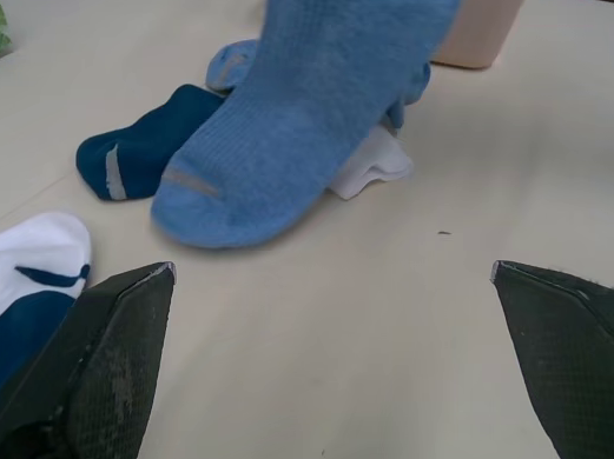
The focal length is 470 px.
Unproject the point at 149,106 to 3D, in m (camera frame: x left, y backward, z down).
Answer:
(0.121, -0.356, -0.095)

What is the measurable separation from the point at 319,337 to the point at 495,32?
335mm

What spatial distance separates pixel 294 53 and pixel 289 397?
0.155 m

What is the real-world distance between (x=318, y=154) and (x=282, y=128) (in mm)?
23

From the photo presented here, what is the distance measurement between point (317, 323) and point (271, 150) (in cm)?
9.1

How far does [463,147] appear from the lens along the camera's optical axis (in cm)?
34.4

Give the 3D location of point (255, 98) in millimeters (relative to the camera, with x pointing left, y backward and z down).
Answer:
(27, -243, -68)

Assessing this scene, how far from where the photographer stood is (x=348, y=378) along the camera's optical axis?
0.680 feet

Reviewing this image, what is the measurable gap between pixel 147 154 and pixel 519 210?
0.775ft

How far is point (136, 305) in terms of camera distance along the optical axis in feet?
0.260

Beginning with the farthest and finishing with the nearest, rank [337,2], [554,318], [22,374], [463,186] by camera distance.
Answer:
[463,186] > [337,2] > [554,318] > [22,374]

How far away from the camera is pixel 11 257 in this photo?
234 mm

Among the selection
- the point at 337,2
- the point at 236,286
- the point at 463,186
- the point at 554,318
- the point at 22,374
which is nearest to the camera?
the point at 22,374

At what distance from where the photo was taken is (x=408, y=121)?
1.195 ft

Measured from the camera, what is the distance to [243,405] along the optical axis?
19.5 centimetres

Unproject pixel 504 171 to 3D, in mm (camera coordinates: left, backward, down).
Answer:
(-137, -326, -40)

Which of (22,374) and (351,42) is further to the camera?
(351,42)

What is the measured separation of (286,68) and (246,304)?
117 millimetres

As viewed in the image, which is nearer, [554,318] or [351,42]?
[554,318]

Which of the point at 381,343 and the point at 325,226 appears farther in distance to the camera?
the point at 325,226

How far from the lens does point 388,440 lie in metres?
0.188

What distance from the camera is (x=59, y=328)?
6.7 centimetres

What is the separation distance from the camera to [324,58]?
214mm
